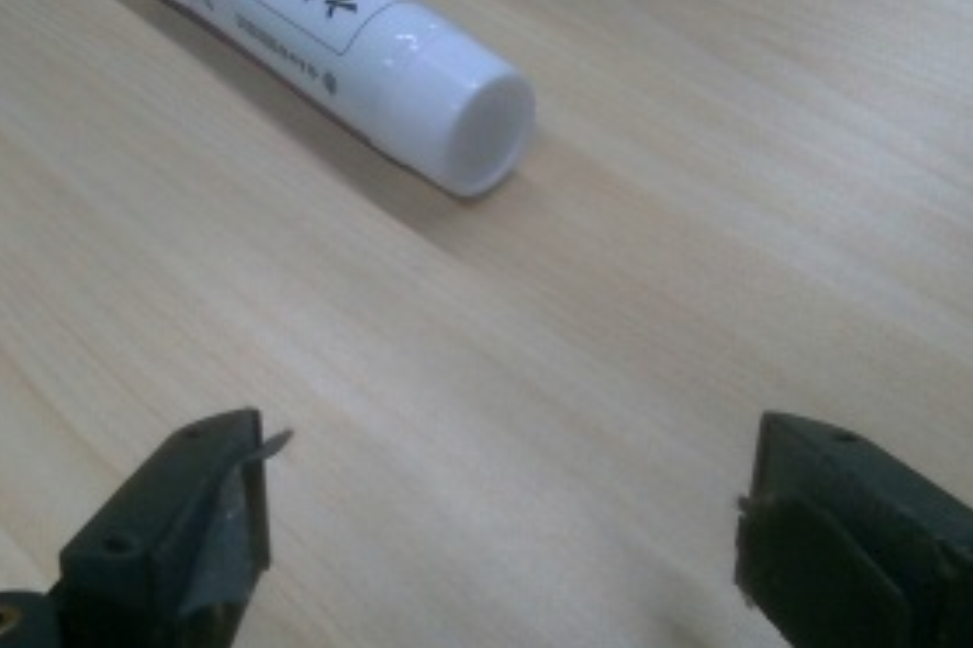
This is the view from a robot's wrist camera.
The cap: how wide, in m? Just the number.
0.032
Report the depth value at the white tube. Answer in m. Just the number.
0.155
